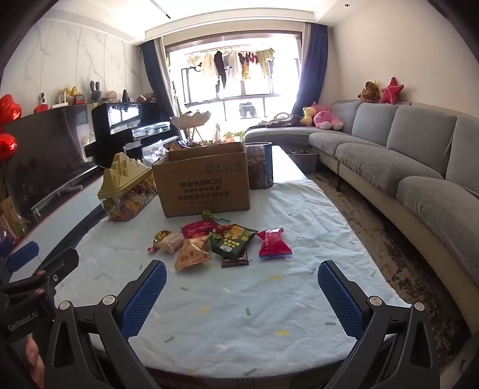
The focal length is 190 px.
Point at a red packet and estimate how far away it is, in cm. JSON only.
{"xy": [273, 246], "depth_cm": 31.0}
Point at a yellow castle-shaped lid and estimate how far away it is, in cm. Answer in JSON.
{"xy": [127, 172], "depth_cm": 48.3}
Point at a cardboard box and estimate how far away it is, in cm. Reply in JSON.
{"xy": [193, 180], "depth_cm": 42.3}
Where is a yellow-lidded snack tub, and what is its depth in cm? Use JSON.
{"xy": [128, 188], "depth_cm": 46.0}
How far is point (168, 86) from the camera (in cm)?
230.2
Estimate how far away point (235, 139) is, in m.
4.021
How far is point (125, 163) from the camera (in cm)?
48.6
